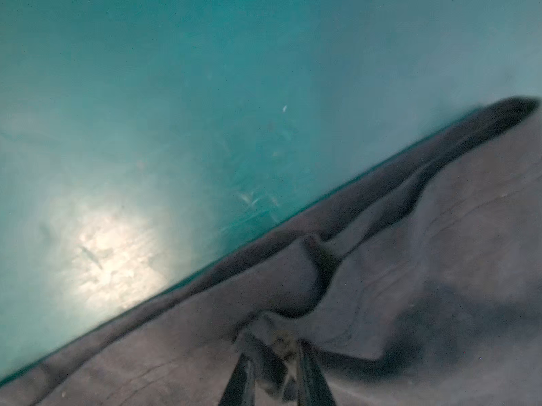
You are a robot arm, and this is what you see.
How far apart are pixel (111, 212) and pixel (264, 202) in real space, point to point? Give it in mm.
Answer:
55mm.
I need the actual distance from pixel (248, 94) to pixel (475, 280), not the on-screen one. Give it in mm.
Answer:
134mm.
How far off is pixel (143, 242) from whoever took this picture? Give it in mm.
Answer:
86mm.
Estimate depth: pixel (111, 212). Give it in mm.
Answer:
82mm.
